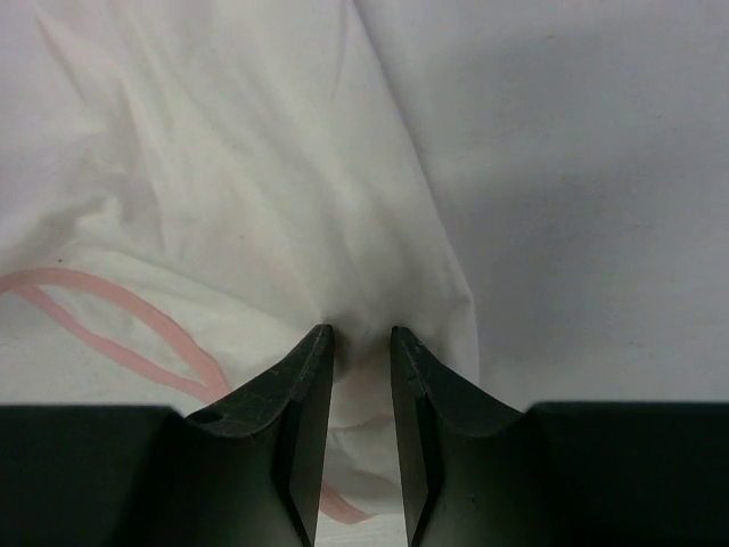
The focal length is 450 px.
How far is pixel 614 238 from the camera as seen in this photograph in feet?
0.459

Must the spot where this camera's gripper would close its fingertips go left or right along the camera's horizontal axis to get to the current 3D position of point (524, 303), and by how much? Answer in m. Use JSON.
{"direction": "right", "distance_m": 0.057}

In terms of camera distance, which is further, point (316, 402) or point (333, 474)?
point (333, 474)

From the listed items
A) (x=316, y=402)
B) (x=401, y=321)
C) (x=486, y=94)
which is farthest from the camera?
(x=401, y=321)

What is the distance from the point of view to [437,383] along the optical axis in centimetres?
9.2

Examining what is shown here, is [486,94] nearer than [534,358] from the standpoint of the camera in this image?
Yes

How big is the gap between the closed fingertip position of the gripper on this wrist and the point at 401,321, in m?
0.017

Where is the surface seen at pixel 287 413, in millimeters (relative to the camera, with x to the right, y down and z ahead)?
(-13, 24, 77)

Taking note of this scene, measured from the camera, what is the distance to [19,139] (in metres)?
0.153

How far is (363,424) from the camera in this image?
0.543 ft

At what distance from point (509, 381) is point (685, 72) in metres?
0.108

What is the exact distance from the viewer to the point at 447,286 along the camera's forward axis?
14.7 cm

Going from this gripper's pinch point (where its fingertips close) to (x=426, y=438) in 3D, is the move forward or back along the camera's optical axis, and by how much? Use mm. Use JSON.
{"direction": "back", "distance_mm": 90}

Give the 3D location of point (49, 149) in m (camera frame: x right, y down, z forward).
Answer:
(-0.108, -0.042, 0.153)

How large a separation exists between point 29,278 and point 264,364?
0.097 meters

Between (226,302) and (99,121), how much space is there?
7.3cm

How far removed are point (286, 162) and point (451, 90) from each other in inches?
2.16

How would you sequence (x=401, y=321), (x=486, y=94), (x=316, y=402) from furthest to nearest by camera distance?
(x=401, y=321)
(x=486, y=94)
(x=316, y=402)

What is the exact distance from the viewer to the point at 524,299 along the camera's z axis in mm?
150

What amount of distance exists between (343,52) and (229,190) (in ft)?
0.184

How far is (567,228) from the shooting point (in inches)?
5.55

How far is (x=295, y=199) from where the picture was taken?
144 mm

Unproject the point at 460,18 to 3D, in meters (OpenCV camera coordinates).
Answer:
(0.028, -0.072, 0.126)

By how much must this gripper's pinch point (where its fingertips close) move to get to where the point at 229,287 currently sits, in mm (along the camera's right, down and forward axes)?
(-43, -13, 8)

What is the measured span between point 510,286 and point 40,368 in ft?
0.616

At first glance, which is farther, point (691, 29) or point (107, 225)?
point (107, 225)

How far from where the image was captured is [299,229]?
146 millimetres
